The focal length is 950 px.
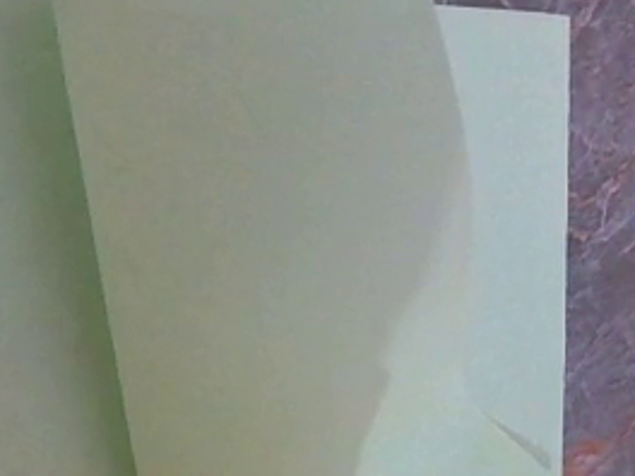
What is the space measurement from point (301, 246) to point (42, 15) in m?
0.03

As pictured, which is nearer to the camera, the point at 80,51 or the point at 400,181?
the point at 80,51

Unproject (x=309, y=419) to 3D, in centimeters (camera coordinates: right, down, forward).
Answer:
(-0.1, 1.7, 9.1)

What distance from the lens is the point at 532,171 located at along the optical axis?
0.12 m

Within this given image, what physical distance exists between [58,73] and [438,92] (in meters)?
0.04

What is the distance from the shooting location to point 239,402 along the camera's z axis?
8.5 centimetres

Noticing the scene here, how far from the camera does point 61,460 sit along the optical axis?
0.08 m

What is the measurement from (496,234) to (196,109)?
0.05 meters

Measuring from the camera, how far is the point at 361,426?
3.76 inches

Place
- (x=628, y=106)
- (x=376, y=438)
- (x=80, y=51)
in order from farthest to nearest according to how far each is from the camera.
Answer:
(x=628, y=106) → (x=376, y=438) → (x=80, y=51)

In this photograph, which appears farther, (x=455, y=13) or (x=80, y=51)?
(x=455, y=13)

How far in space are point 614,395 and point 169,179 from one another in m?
0.08

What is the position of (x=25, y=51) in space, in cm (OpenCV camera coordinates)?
(-2.3, -1.4, 7.3)

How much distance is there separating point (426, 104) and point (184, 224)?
0.03 m

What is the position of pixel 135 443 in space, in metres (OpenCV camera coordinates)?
(-0.016, 0.018, 0.080)

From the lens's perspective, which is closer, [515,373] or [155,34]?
[155,34]

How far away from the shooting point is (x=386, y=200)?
0.10 metres

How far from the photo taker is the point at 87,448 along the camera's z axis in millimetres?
78

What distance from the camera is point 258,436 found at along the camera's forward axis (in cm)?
8.7

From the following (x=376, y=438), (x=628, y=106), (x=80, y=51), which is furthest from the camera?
(x=628, y=106)

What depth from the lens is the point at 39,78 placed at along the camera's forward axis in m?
0.07

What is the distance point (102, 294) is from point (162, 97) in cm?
1.7

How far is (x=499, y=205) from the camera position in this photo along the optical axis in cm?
11.2
